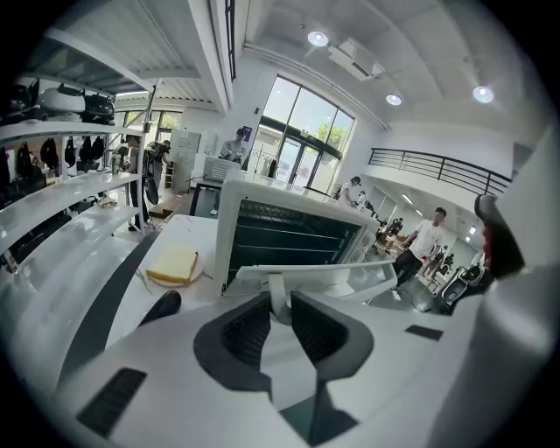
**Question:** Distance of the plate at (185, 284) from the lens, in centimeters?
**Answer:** Approximately 26.9 cm.

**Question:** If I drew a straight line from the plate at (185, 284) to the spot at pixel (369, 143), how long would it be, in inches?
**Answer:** Approximately 272.0 in.

